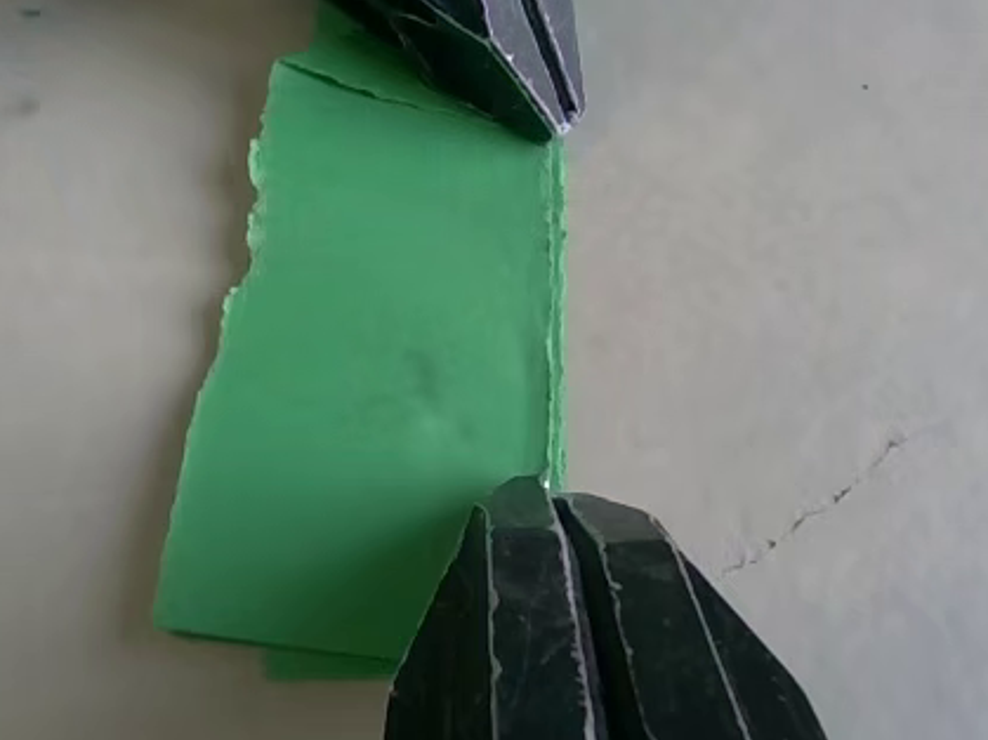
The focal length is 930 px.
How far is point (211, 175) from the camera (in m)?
0.118
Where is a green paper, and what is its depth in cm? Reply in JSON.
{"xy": [385, 375], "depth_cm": 11.0}
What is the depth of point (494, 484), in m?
0.108
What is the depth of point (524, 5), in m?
0.119
